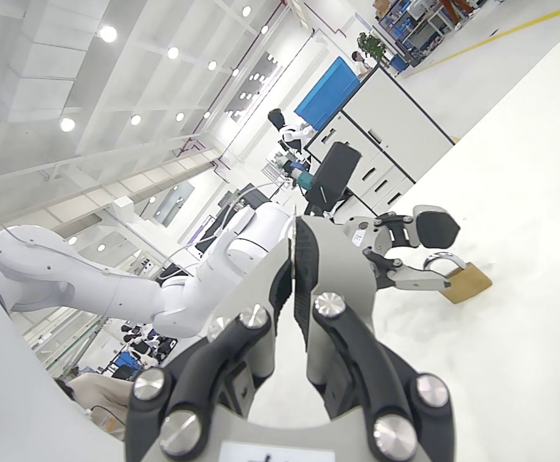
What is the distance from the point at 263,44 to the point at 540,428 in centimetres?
748.8

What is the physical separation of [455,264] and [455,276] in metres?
0.020

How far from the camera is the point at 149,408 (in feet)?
0.240

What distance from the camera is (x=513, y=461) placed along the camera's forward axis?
16.9 centimetres

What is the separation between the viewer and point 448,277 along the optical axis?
28.9cm

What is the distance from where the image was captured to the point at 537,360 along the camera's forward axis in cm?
20.0

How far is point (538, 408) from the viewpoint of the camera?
17.8cm

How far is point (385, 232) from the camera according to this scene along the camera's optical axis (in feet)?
1.060

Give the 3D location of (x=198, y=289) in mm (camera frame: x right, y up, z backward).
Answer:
(-147, -102, -519)

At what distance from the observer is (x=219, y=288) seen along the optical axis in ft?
1.650

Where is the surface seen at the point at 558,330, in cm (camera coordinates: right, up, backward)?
(20.2, -7.1, -20.1)

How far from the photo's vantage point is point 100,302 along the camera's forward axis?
19.82 inches

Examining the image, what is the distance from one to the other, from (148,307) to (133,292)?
41 millimetres

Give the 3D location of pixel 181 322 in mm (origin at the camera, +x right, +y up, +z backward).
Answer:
(-186, -169, -538)

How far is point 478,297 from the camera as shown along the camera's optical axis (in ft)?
0.931
